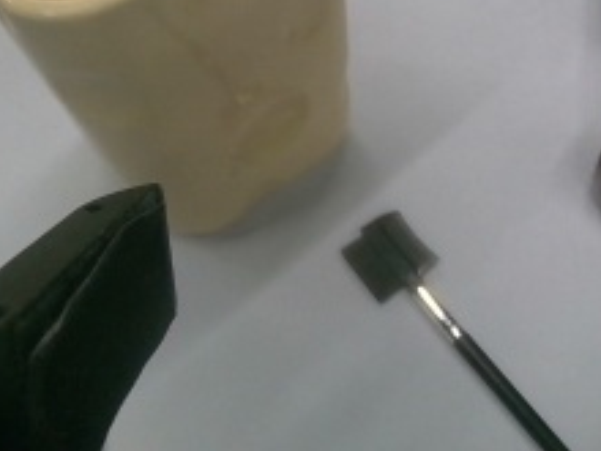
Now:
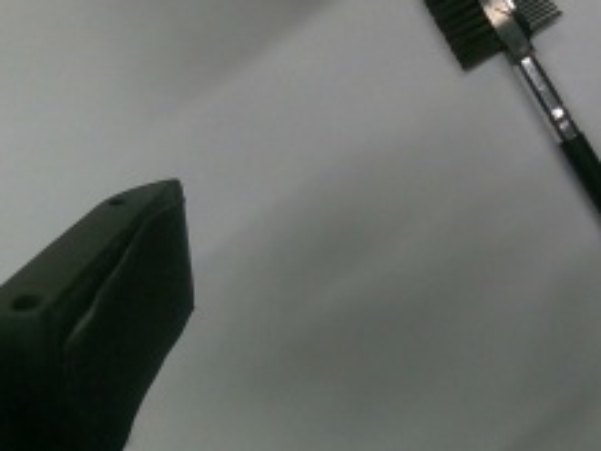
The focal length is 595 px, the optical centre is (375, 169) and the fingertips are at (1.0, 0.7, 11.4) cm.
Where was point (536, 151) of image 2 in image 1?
[438, 352]
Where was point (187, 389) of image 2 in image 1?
out of view
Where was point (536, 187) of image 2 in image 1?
[441, 378]
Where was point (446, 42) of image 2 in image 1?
[365, 286]
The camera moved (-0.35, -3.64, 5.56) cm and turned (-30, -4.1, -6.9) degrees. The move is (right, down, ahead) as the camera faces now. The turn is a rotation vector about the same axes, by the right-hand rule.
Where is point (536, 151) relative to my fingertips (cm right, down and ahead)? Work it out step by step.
Match in image 1: (438, 352)
Lens distortion: small
Without the rotation = (438, 352) rotated by (30, 4.1, 6.9) degrees = (477, 42)
Disparity in y = 42 − 151 = -109 px
Pixels from centre = 42 − 169 = -127 px
Depth = (focal length × move down − pixels from centre × move ahead) ÷ disparity = (595 × (-3.64) − (-127) × 5.56) ÷ (-109) = (-2165.8 − (-706.12)) ÷ (-109) = -1459.68 ÷ (-109) = 13.4 cm
Right of the camera = (x − centre x) × depth ÷ focal length = (536 − 375) × 13.4 ÷ 595 = 3.6 cm
Down from the camera = (y − centre y) × depth ÷ focal length = (151 − 169) × 13.4 ÷ 595 = -0.4 cm
From the fingertips = (right, down, depth) − fingertips = (3.6, -0.4, 13.4) − (1.0, 0.7, 11.4) = (2.6, -1.1, 2.0) cm
Would the fingertips close on that exact spot? no
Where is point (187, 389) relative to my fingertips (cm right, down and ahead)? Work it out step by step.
Match in image 1: out of view, so can't triangulate
Depth ≈ 13.8 cm
Right of the camera = (x − centre x) × depth ÷ focal length = (187 − 375) × 13.8 ÷ 595 = -4.4 cm
Down from the camera = (y − centre y) × depth ÷ focal length = (389 − 169) × 13.8 ÷ 595 = 5.1 cm
From the fingertips = (right, down, depth) − fingertips = (-4.4, 5.1, 13.8) − (1.0, 0.7, 11.4) = (-5.4, 4.4, 2.4) cm
Would the fingertips close on that exact spot? no
